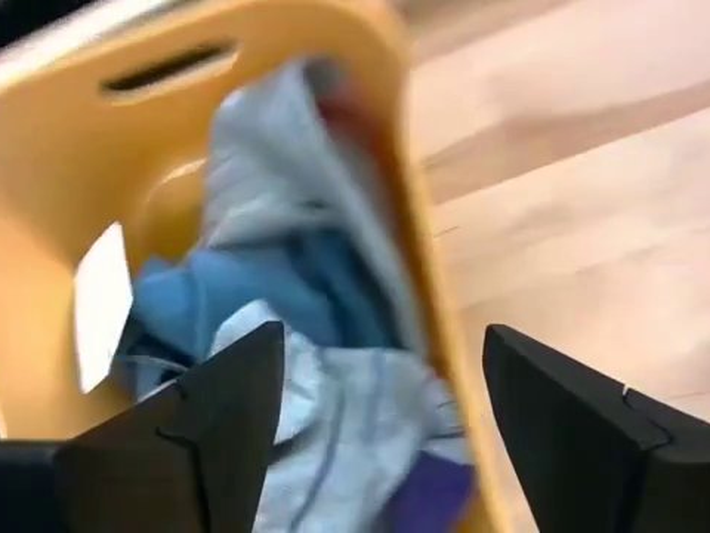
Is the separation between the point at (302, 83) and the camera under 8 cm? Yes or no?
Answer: No
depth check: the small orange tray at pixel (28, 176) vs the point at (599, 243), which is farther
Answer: The point at (599, 243) is farther.
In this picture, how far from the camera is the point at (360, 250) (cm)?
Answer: 16.8 cm.
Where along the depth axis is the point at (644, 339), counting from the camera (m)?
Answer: The camera is 0.199 m from the point at (644, 339).
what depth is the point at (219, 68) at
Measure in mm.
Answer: The depth is 161 mm.
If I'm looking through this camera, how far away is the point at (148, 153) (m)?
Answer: It's about 0.201 m away.
